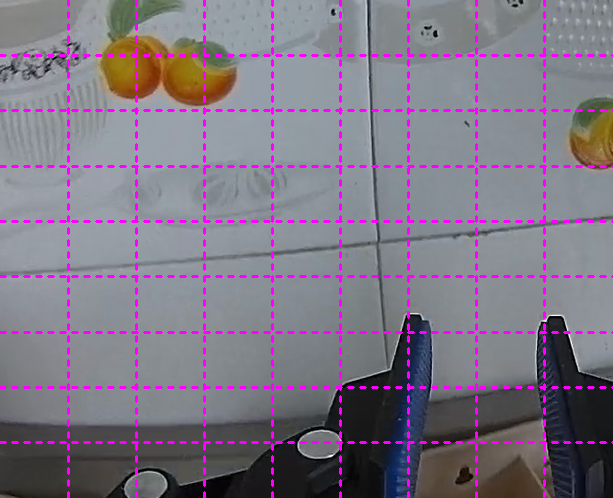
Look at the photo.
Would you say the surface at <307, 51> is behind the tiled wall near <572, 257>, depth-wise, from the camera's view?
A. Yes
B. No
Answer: B
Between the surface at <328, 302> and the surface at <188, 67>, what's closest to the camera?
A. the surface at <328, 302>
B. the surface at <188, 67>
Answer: B
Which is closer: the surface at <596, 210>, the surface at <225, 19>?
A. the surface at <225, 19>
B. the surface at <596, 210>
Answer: A
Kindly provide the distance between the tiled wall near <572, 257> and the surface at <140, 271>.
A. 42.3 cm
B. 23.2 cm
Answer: B
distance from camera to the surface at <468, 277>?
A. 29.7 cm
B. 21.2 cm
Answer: A
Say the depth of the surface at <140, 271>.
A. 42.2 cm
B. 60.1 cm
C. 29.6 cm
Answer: C
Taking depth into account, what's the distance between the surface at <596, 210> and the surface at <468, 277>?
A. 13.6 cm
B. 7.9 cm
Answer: B
